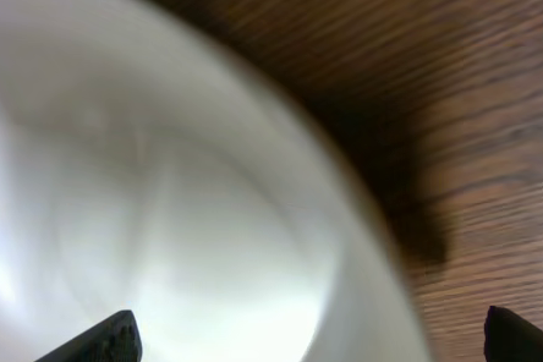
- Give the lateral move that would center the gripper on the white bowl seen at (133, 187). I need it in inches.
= 2.3 to the left
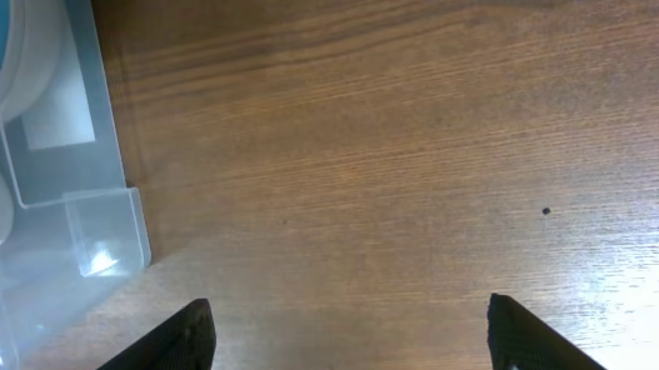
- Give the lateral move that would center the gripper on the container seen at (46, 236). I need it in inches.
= 10.1 to the left
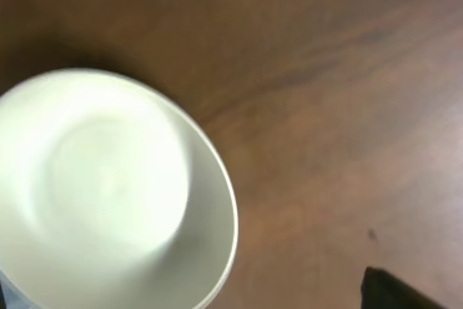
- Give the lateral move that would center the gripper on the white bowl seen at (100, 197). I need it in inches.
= 2.4 to the left
